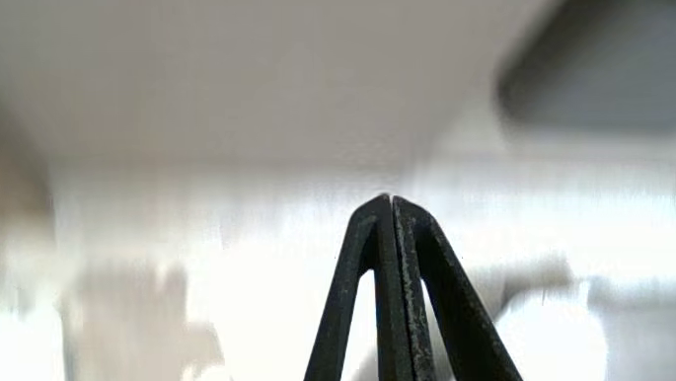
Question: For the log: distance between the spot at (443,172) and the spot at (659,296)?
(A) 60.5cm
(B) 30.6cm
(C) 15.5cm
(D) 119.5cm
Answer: B

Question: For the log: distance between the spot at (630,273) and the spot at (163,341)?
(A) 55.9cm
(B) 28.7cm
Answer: A

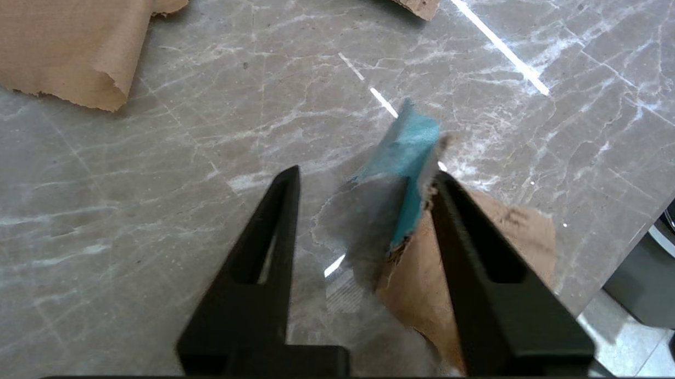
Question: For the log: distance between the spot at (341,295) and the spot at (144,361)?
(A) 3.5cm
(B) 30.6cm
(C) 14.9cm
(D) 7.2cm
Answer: D

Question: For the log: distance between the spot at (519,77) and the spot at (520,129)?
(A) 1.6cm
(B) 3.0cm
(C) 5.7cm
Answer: B

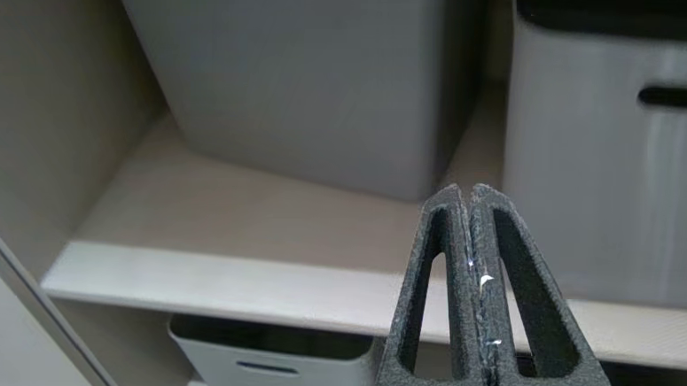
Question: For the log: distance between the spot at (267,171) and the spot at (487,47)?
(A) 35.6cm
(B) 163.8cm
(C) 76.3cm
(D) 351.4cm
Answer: A

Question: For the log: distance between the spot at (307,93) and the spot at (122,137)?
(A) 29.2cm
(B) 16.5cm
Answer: A

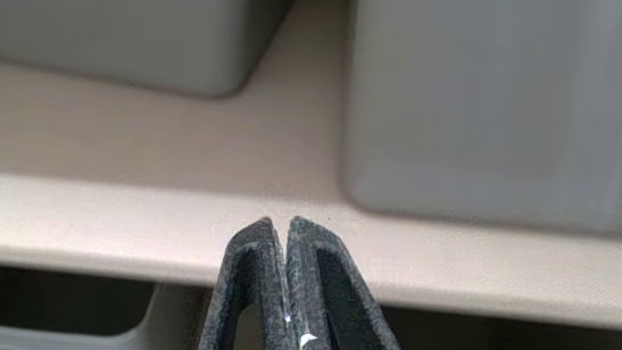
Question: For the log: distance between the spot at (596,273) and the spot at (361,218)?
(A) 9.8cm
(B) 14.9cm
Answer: B

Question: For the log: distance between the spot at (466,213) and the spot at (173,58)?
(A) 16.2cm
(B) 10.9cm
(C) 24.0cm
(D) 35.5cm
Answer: C

